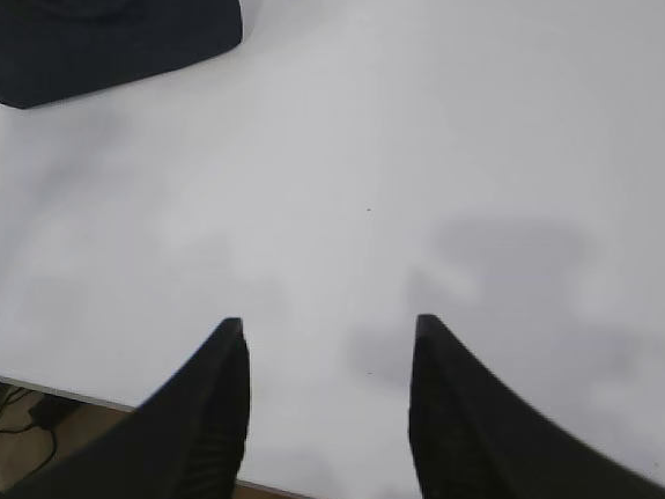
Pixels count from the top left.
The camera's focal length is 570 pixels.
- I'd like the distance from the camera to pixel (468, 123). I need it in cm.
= 48.4
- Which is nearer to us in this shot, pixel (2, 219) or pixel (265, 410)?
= pixel (265, 410)
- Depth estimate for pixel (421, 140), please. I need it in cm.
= 47.7
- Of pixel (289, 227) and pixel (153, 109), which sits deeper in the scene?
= pixel (153, 109)
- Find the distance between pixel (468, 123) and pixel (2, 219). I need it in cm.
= 38.9
